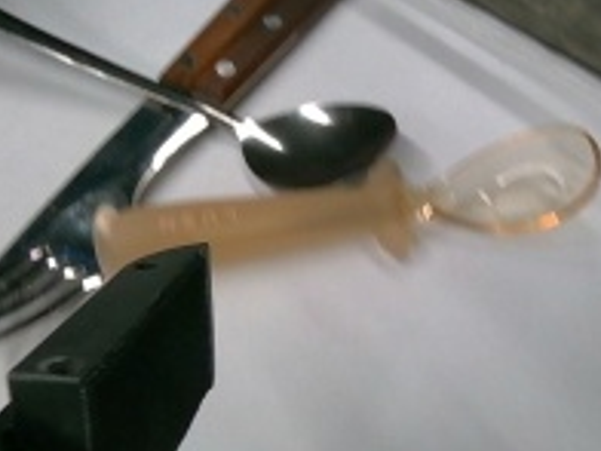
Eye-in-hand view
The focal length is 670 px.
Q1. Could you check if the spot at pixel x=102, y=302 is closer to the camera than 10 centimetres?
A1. Yep

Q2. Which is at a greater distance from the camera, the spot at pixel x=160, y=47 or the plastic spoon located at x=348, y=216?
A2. The spot at pixel x=160, y=47, by depth.

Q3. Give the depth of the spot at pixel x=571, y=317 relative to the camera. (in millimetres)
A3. 150 millimetres, roughly.

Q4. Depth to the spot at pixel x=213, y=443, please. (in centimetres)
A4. About 15.0 centimetres from the camera.

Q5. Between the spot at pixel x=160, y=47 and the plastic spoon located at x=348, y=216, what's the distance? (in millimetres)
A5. About 117 millimetres.

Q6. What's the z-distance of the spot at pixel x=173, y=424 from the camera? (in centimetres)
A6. Depth: 8.4 centimetres.

